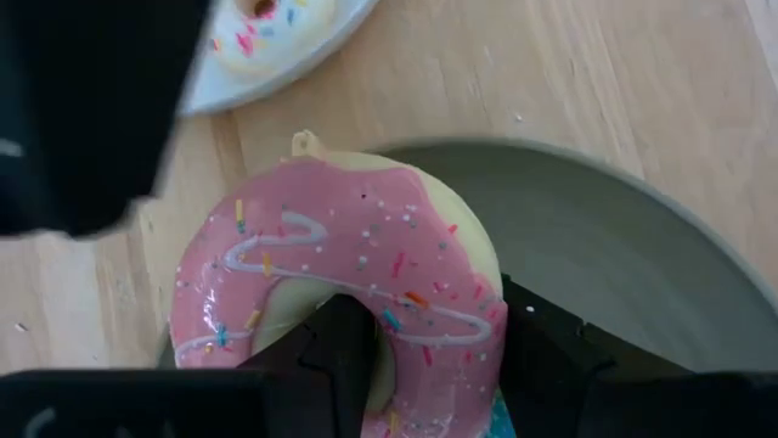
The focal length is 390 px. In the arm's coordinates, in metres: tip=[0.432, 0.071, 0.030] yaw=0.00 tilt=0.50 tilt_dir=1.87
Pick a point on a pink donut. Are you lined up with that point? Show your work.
Pink donut: at (389, 250)
Going straight down, the gripper lands at: (428, 288)
Error right in the image ≈ -0.005 m
Error up in the image ≈ 0.009 m
Image right, in the arm's axes = (cos(yaw), sin(yaw)) = (cos(0.00), sin(0.00)) = (1.000, 0.000)
Image up, in the arm's axes = (-sin(yaw), cos(yaw)) = (0.000, 1.000)
Move = error right × image right + error up × image up = -0.005 × (1.000, 0.000) + 0.009 × (0.000, 1.000) = (-0.005, 0.009) m
Goal = tip + move = (0.432, 0.071) + (-0.005, 0.009) = (0.427, 0.080) m
Distance to move = √((-0.005)² + 0.009²) = 0.010 m
Lined up (within 0.02 m)? 0.010 < 0.02, so yes
